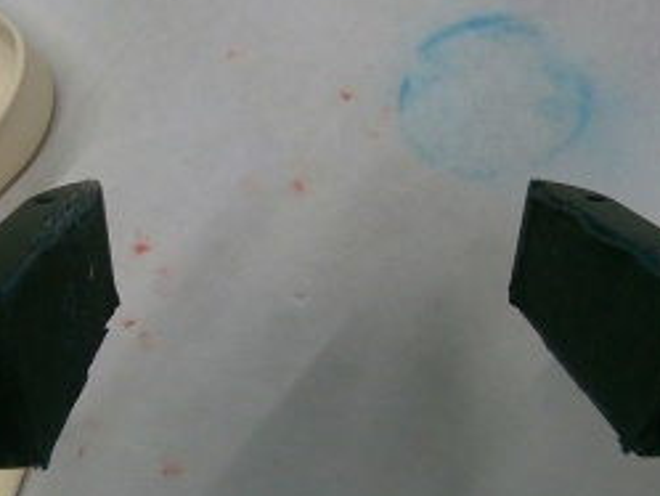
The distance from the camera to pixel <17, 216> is 3.6 inches.
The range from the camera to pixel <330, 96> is 6.3 inches.
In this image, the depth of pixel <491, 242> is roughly 5.2 inches.
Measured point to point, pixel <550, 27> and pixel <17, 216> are 5.3 inches apart.
